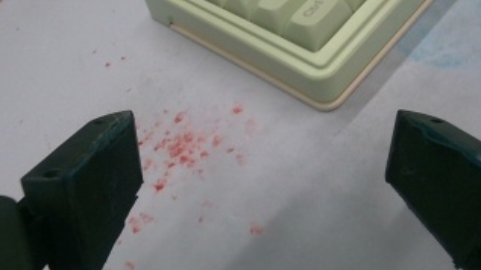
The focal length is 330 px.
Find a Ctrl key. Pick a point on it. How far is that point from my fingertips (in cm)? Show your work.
Where the fingertips would meet: at (262, 137), depth: about 10.8 cm
Ctrl key: at (323, 12), depth: about 12.3 cm
Forward = object depth - fingertip depth = 12.3 - 10.8 = 1.5 cm
Right of the fingertips: about 2.4 cm
Down from the fingertips: about -4.7 cm
Distance = sqrt(forward^2 + right^2 + down^2) = sqrt(1.5^2 + 2.4^2 + (-4.7)^2) = 5.5 cm
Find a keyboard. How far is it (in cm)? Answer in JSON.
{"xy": [307, 26], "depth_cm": 12.2}
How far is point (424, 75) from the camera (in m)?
0.13
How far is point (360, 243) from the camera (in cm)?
10.9
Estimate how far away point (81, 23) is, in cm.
25.3
